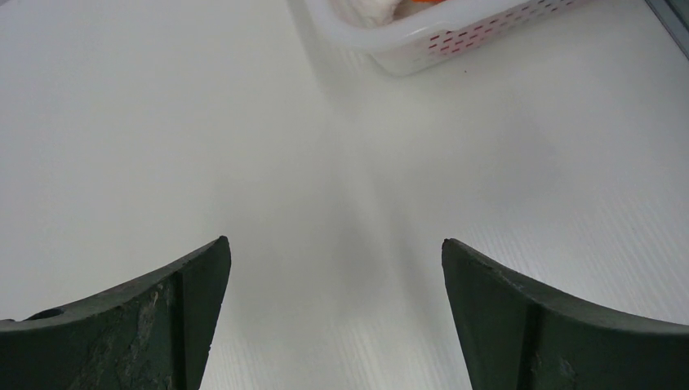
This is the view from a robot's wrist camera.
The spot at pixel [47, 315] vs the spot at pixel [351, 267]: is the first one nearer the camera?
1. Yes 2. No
1
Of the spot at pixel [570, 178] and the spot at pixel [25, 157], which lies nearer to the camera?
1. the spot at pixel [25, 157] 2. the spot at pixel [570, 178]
2
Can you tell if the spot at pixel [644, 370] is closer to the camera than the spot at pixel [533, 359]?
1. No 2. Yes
2
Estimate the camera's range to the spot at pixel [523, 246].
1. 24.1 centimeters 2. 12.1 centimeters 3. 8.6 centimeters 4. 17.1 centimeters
1
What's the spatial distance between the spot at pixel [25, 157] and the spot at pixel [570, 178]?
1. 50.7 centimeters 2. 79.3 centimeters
1
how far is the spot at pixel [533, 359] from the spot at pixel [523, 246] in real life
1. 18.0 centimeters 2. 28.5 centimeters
1
